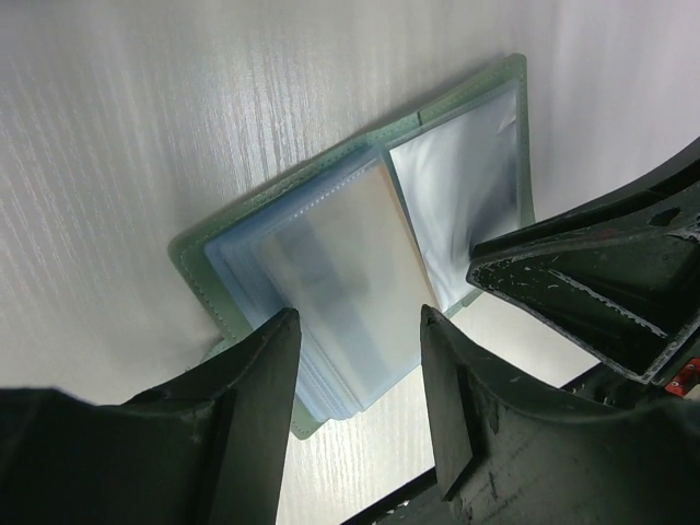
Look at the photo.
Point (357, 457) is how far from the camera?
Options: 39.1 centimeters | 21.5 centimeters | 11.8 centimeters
21.5 centimeters
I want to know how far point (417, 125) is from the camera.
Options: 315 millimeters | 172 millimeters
172 millimeters
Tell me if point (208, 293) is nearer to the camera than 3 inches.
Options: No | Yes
No
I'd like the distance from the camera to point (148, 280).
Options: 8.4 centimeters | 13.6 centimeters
13.6 centimeters
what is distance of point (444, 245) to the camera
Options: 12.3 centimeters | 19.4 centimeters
19.4 centimeters
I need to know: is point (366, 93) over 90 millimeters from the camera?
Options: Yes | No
Yes
